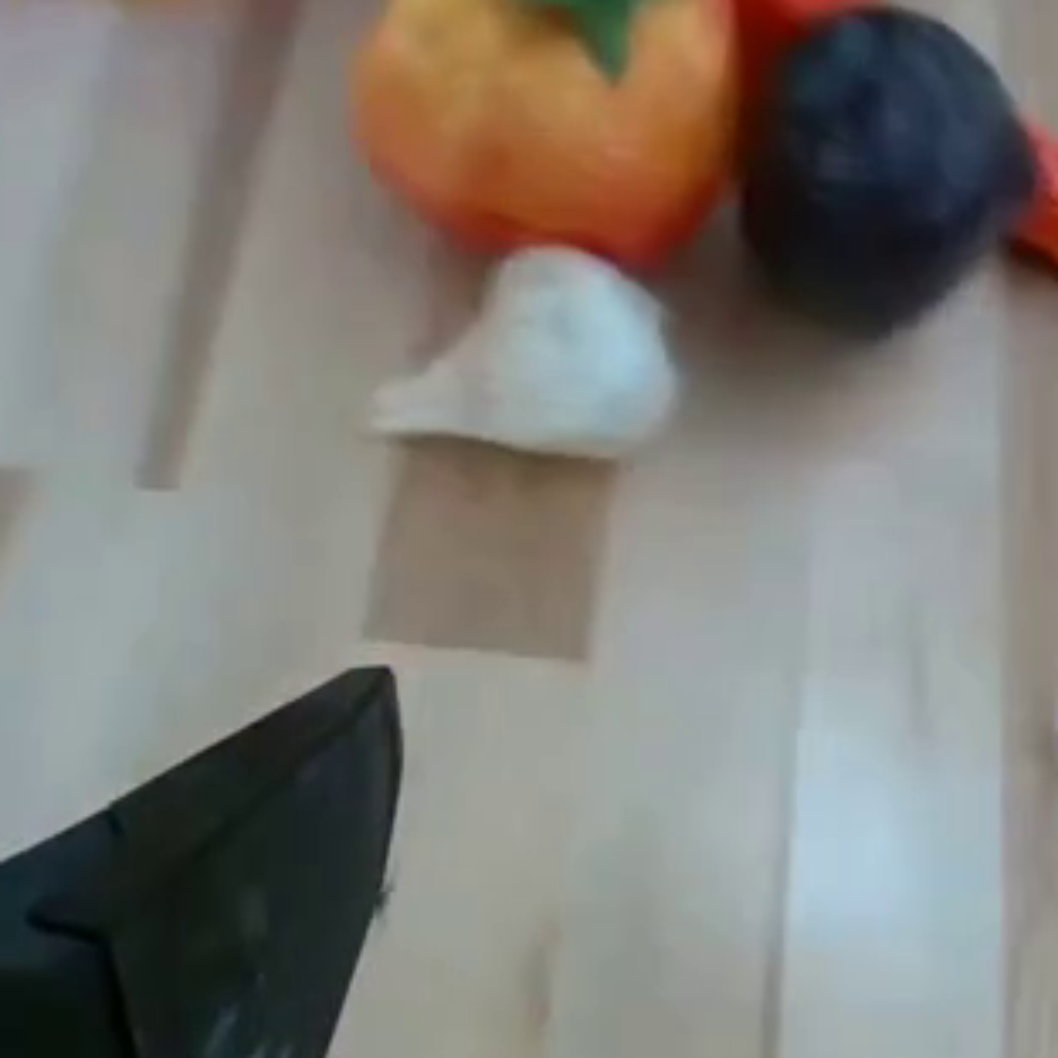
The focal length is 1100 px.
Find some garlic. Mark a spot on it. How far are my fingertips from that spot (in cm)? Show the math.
Where the fingertips would meet: at (737, 720), depth ≈ 10.9 cm
Garlic: at (557, 384), depth ≈ 20.7 cm
Forward = object depth − fingertip depth = 20.7 − 10.9 = 9.8 cm
Right of the fingertips ≈ -2.4 cm
Down from the fingertips ≈ -4.6 cm
Total distance = √(forward² + right² + down²) = √(9.8² + (-2.4)² + (-4.6)²) = 11.1 cm
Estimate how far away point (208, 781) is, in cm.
7.9
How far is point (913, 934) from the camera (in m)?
0.213
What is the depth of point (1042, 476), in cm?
24.9
